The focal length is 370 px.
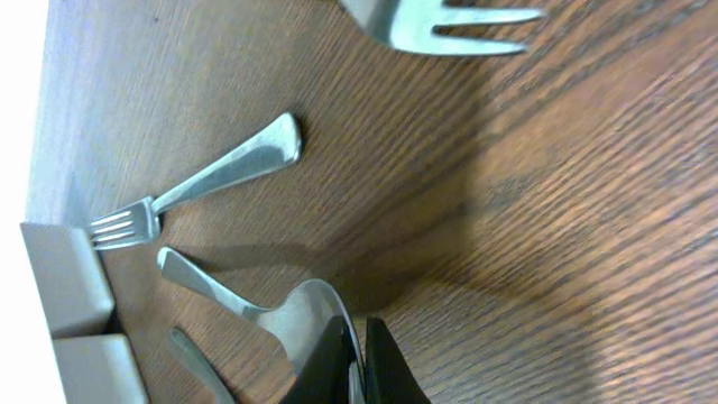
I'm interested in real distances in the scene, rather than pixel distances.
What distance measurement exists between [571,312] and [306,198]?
89 mm

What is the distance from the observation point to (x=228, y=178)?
164 mm

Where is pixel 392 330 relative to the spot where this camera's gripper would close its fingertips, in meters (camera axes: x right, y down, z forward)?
(0.012, 0.006, 0.019)

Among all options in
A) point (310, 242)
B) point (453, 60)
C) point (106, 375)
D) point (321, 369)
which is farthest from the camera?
point (106, 375)

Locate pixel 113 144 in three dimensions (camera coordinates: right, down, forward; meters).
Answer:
(-0.173, -0.040, 0.258)

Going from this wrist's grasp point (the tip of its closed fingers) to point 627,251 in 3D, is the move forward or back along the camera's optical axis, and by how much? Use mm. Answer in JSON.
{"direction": "back", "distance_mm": 21}

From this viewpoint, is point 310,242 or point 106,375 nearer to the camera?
point 310,242

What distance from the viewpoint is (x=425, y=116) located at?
0.101 m

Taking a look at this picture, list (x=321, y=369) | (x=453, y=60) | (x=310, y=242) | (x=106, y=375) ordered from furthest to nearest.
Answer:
(x=106, y=375)
(x=310, y=242)
(x=453, y=60)
(x=321, y=369)

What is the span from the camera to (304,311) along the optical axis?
0.139 meters

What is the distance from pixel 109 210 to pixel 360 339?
9.60 inches

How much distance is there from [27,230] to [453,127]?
30.4 cm

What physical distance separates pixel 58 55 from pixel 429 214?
404 mm

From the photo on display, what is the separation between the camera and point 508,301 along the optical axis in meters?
0.090

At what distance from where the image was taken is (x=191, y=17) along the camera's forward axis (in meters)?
0.178

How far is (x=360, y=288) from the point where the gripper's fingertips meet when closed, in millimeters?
26

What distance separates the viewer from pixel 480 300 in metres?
0.095

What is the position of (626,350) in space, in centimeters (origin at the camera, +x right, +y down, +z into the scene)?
(5.7, 3.1, 7.5)

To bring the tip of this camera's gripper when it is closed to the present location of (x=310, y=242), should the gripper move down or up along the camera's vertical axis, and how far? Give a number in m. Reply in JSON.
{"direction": "up", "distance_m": 0.019}

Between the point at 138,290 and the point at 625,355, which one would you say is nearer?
the point at 625,355

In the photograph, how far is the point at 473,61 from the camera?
92mm

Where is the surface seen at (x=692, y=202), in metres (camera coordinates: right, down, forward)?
(0.063, 0.000, 0.067)

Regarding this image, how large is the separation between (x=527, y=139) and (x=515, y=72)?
0.016 metres

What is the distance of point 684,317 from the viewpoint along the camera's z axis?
69 millimetres

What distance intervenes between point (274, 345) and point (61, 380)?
0.156 m

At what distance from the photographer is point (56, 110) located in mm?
355

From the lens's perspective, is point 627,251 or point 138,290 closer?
point 627,251
